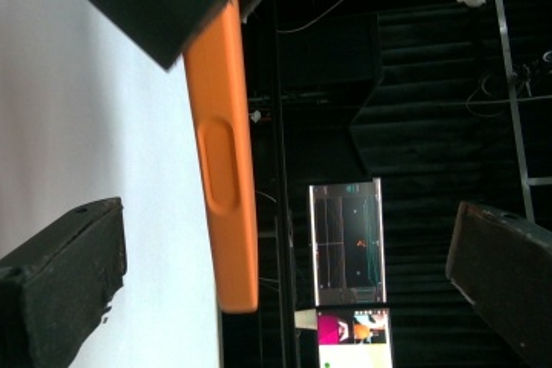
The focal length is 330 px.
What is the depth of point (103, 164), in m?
0.194
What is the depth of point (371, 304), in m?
1.532
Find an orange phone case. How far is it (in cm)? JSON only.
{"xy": [213, 54], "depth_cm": 7.7}
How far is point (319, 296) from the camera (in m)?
1.554
